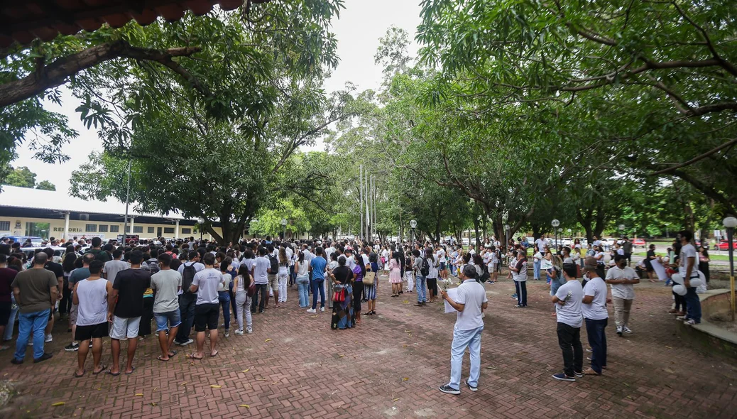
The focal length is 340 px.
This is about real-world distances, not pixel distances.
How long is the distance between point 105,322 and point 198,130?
11.8m

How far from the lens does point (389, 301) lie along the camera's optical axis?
1159 centimetres

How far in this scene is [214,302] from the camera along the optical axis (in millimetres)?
6086

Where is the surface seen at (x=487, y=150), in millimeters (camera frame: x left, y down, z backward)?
(-5980, -2946, -17219)

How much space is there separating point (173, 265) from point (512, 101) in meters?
7.46

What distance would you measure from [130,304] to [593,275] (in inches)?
289

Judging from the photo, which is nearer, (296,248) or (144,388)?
(144,388)

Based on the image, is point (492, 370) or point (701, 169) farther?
point (701, 169)

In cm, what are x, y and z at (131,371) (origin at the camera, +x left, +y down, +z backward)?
(375, 256, -543)

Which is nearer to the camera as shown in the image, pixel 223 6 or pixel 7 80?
pixel 223 6

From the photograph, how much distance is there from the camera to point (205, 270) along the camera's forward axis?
6.18 m

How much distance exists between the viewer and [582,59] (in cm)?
686

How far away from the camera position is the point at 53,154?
13.7 metres

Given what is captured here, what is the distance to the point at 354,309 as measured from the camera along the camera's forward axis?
8352 millimetres

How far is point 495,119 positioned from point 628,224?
32256 millimetres

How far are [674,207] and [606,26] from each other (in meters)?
20.0

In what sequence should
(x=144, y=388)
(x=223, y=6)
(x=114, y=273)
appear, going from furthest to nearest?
(x=114, y=273) > (x=144, y=388) > (x=223, y=6)

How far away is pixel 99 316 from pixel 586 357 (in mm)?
8057

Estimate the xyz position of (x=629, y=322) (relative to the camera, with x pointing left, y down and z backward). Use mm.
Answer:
(-6430, 2773, -8438)

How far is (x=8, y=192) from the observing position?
91.8ft

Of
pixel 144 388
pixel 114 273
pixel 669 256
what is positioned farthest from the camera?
pixel 669 256

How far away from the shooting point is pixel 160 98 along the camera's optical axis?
684cm

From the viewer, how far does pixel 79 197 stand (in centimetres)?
3034
